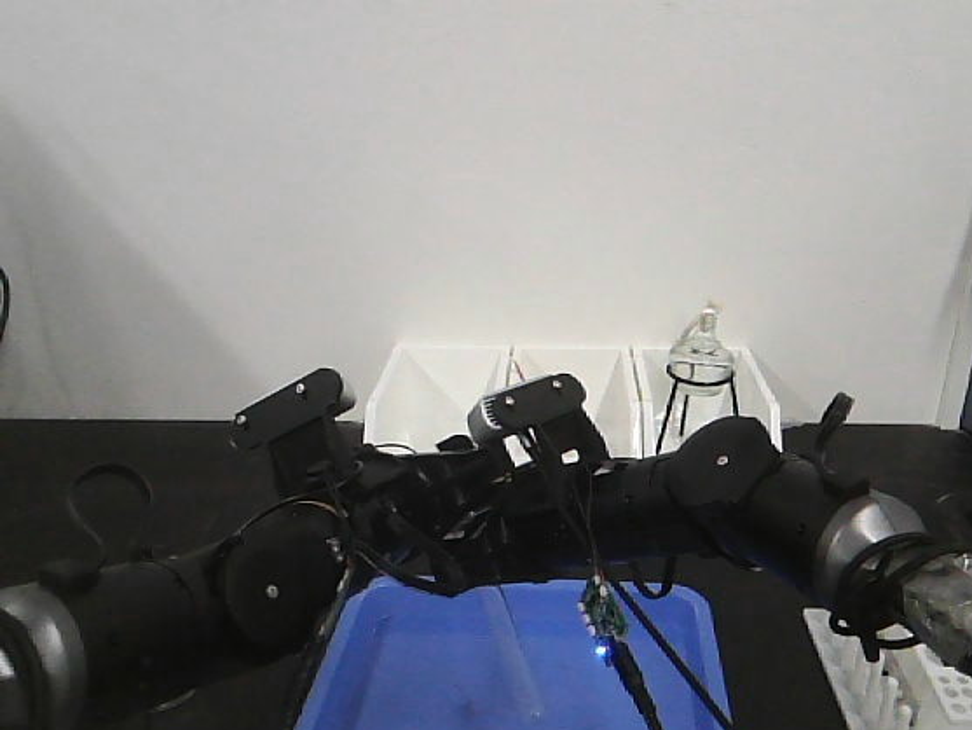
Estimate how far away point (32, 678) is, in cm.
27.4
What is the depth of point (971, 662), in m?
0.303
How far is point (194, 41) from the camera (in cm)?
99.3
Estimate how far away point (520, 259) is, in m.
1.092
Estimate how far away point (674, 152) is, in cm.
103.7
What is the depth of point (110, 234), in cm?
108.7
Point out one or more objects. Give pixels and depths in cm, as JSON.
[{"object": "glass flask", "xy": [702, 364], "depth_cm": 102.7}]
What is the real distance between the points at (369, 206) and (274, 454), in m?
0.651
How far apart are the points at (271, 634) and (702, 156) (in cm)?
84.5
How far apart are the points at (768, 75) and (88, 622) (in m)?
0.943
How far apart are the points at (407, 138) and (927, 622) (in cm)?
88.6
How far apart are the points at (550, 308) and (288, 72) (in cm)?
42.0
